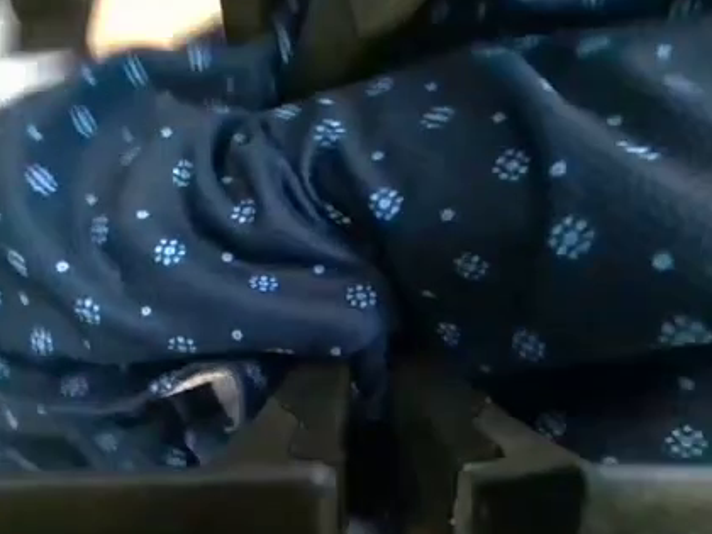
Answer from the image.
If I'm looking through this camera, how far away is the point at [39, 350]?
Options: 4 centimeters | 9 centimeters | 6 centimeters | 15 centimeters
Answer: 9 centimeters
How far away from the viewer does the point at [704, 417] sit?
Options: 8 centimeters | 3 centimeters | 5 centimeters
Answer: 8 centimeters
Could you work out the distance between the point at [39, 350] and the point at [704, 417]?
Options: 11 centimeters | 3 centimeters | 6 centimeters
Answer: 11 centimeters
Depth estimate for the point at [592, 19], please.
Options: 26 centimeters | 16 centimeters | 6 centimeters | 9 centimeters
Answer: 9 centimeters
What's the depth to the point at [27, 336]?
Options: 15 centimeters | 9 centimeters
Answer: 9 centimeters
